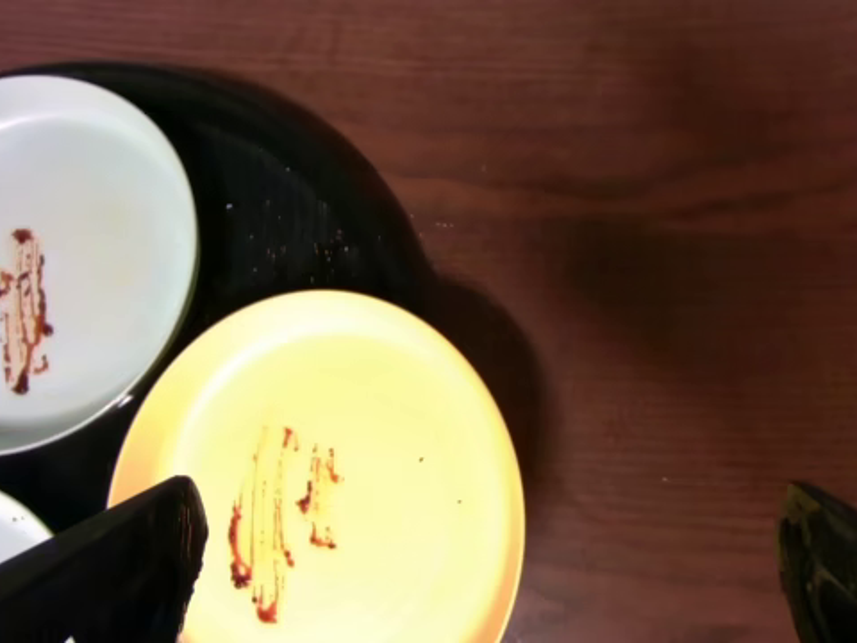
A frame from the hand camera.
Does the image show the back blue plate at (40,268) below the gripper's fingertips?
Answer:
No.
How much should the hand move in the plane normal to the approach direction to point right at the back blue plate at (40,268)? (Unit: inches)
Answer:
Shift 8.7 inches to the left and 1.0 inches down.
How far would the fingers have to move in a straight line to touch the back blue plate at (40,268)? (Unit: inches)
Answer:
About 11.7 inches straight-line.
